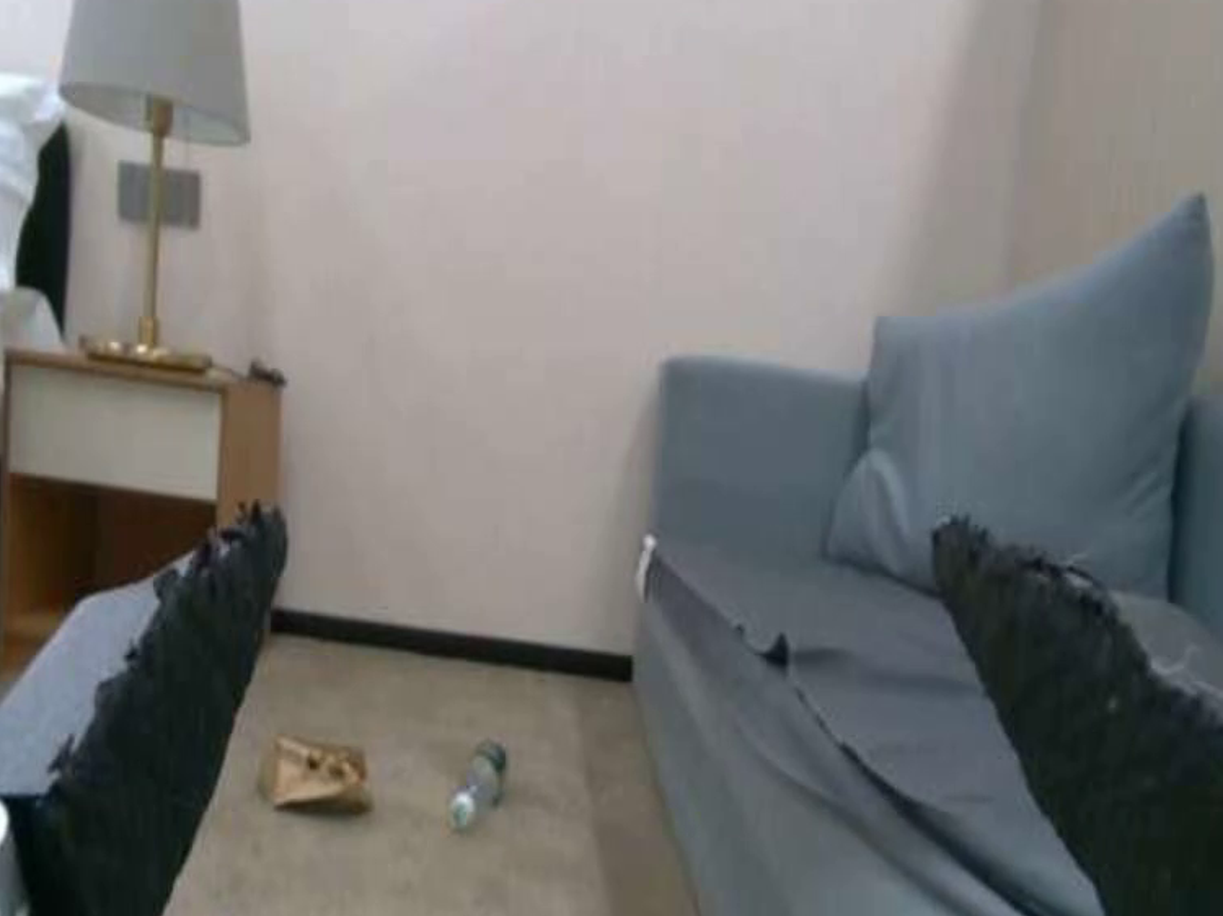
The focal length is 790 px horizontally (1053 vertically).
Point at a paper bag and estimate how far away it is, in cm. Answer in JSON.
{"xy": [318, 776], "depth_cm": 113.4}
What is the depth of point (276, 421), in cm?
166.6
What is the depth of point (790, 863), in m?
0.640
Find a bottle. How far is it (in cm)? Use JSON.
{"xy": [475, 781], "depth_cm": 120.1}
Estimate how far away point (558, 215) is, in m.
1.759
